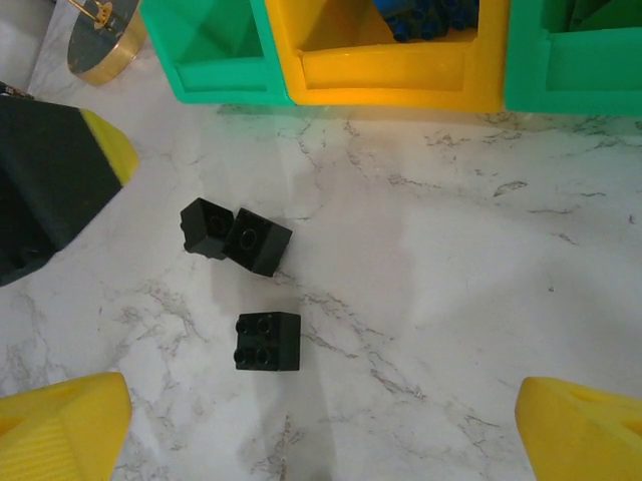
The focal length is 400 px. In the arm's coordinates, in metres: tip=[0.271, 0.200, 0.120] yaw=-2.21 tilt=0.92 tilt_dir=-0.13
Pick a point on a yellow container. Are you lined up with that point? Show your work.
Yellow container: at (342, 57)
Spot straight below the gripper: (450, 389)
Offset right in the image ≈ -0.024 m
Offset up in the image ≈ 0.158 m
Image right, in the arm's axes = (cos(yaw), sin(yaw)) = (cos(-2.21), sin(-2.21)) = (-0.597, -0.803)
Image up, in the arm's axes = (-sin(yaw), cos(yaw)) = (0.803, -0.597)
Move = offset right × image right + offset up × image up = -0.024 × (-0.597, -0.803) + 0.158 × (0.803, -0.597) = (0.141, -0.075) m
Target = tip + move = (0.271, 0.200) + (0.141, -0.075) = (0.412, 0.125) m
Length of the move = √(0.141² + (-0.075)²) = 0.160 m
Lined up (within 0.02 m)? 0.160 ≥ 0.02, so no
